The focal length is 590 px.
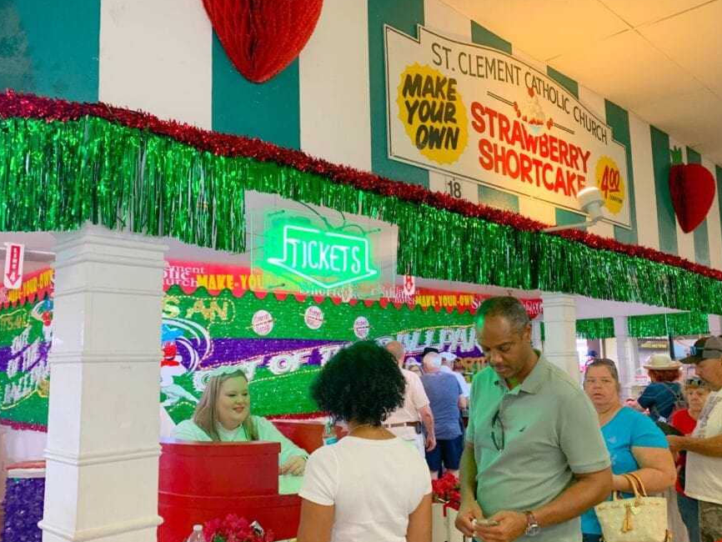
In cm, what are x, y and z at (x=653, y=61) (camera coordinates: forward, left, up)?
(459, -227, 163)

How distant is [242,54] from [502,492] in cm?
205

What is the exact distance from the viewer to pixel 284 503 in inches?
102

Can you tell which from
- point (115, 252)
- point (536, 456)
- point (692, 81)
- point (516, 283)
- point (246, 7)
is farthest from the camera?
point (692, 81)

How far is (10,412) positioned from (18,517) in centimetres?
408

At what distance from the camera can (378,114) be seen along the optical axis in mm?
3325

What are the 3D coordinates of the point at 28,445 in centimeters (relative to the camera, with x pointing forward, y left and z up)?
(612, 337, -177)

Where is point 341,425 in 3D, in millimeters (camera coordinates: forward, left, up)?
(1700, 56, -445)

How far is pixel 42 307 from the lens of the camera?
6032 mm

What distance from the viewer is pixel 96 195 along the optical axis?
2013 millimetres

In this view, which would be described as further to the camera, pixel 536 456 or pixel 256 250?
pixel 256 250

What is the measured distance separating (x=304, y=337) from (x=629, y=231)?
3.64 meters

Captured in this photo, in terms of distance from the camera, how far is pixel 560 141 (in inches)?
181

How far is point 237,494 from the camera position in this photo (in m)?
2.55

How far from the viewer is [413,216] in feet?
10.2

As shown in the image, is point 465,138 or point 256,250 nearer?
point 256,250

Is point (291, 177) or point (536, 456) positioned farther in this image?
point (291, 177)

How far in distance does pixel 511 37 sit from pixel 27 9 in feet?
10.3

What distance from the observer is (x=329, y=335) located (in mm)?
7157

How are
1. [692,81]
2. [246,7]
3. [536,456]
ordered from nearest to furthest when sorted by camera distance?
[536,456] → [246,7] → [692,81]

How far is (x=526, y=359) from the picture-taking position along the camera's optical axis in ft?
5.88

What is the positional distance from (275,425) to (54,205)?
3.06 meters

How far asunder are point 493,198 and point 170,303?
3.46 meters
